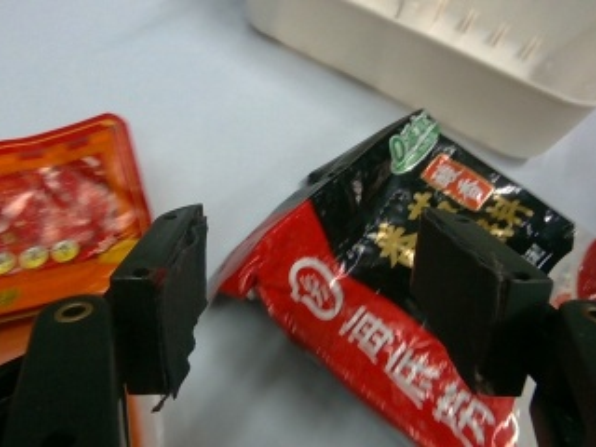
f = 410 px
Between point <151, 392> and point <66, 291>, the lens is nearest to point <151, 392>.
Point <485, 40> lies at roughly 31.7 centimetres from the camera.
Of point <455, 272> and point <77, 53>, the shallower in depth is point <455, 272>.
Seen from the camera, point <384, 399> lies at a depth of 13.2 centimetres.
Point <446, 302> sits 9.2 centimetres from the camera.
